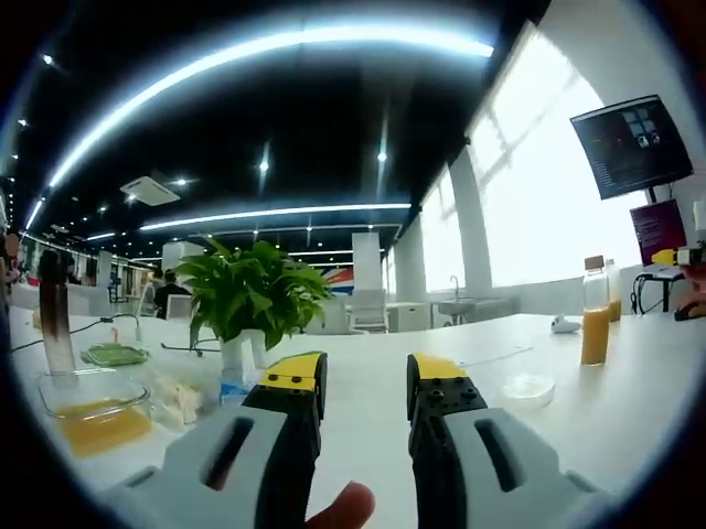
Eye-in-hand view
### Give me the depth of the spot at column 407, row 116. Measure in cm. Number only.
248.1

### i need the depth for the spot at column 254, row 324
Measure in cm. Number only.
39.3

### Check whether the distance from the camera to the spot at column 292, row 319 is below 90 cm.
yes

